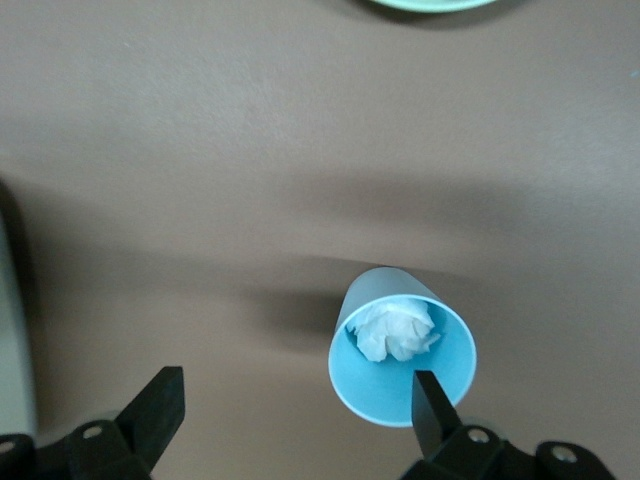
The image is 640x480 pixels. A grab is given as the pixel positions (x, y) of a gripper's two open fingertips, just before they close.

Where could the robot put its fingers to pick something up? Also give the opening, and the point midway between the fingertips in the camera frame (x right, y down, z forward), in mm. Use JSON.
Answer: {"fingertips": [[323, 335], [454, 297]], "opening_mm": 90, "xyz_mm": [43, 48, 258]}

